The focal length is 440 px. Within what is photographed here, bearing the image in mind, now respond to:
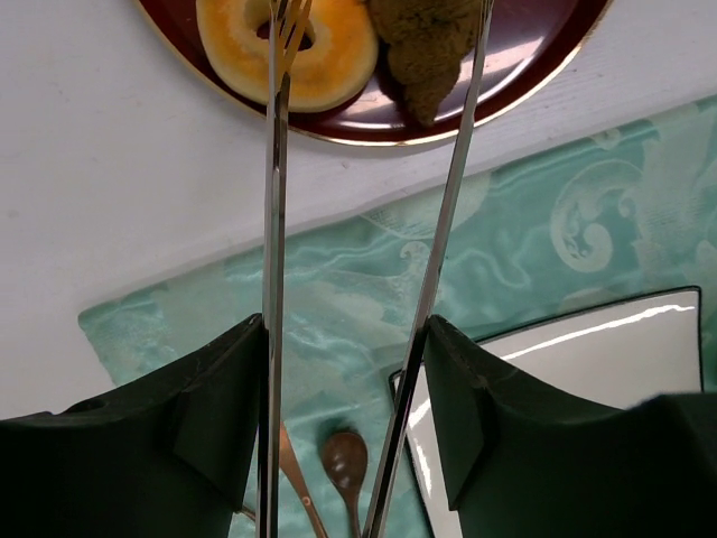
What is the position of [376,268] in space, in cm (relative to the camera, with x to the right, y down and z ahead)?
(1.0, -0.4, 28.3)

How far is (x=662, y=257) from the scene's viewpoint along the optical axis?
0.301 meters

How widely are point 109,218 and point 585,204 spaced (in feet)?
1.006

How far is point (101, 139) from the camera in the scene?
0.264 metres

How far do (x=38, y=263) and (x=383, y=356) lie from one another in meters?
0.231

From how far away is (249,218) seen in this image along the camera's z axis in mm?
279

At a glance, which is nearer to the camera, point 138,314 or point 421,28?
point 421,28

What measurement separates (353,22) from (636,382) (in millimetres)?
296

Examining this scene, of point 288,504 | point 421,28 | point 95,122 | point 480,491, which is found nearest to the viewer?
point 480,491

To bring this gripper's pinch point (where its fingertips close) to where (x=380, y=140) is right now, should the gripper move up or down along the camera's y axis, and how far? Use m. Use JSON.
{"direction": "up", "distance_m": 0.095}

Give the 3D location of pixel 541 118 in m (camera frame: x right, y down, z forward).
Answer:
(0.116, -0.101, 0.280)

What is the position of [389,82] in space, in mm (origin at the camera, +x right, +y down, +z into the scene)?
(16, -115, 260)

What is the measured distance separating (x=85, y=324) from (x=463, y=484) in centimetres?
26.9

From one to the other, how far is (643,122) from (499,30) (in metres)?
0.109

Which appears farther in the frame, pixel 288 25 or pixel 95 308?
pixel 95 308

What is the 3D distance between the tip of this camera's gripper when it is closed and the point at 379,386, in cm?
16.5

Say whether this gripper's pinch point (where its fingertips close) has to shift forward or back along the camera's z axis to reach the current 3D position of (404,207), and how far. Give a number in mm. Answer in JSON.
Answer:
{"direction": "forward", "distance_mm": 125}

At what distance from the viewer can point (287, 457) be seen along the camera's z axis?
12.21 inches

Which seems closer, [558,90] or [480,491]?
[480,491]

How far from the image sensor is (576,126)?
11.14 inches

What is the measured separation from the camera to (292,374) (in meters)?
0.298

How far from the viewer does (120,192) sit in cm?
27.1

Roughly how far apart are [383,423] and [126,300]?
189 mm

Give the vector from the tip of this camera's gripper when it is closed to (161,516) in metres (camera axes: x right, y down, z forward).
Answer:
(-0.028, 0.025, -0.075)

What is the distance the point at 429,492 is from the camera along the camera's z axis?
1.016ft

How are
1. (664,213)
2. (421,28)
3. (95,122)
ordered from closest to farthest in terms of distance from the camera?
1. (421,28)
2. (95,122)
3. (664,213)

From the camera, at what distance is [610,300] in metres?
0.297
